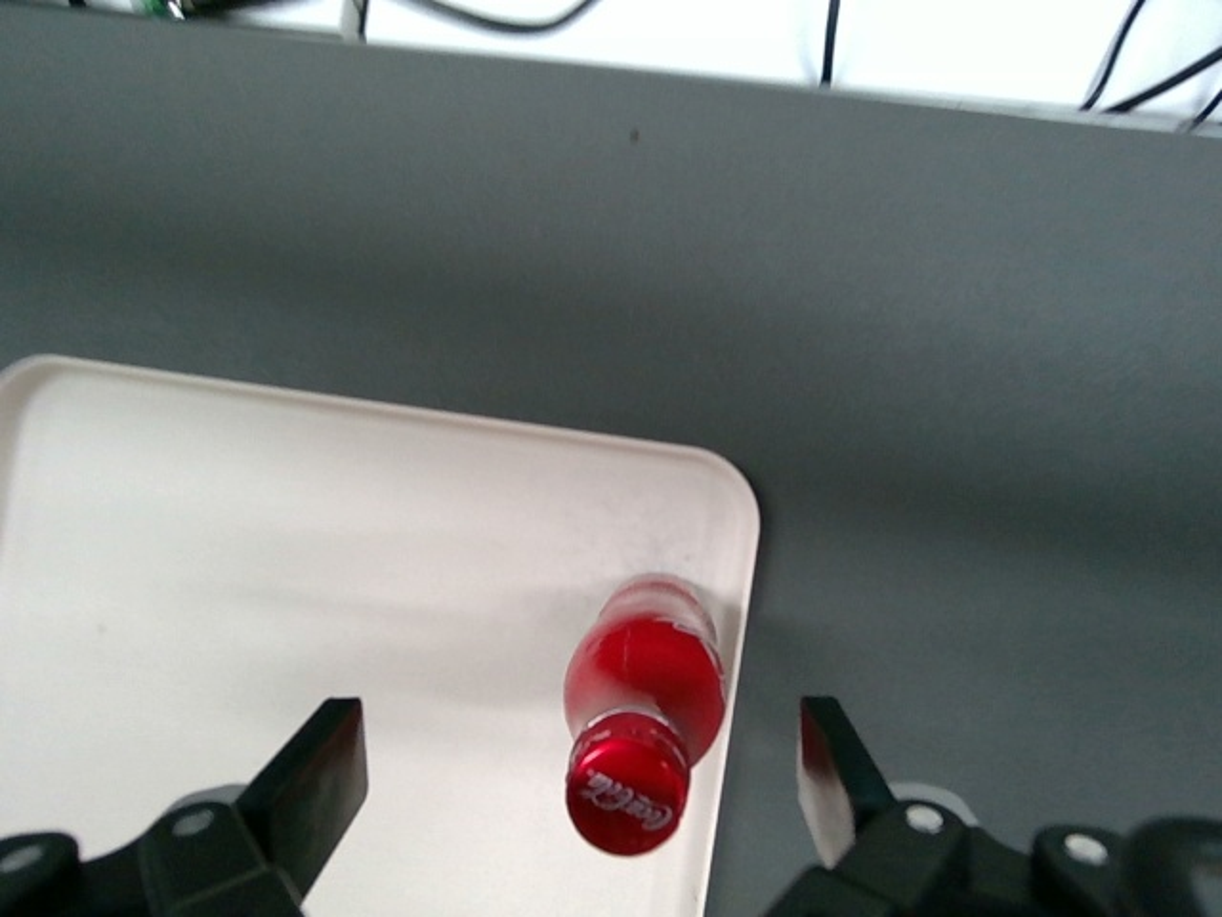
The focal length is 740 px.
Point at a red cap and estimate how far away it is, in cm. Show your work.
Location: (631, 763)
Edge pixels: (628, 711), (628, 854)
Apparent span = 854 - 711 = 143 px
Physical span ~ 3.4 cm
Distance from the camera = focal length * physical span / apparent span = 740 * 3.4 / 143 = 17.6 cm
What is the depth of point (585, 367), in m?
0.357
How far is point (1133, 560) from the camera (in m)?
0.342
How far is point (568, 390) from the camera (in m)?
0.357
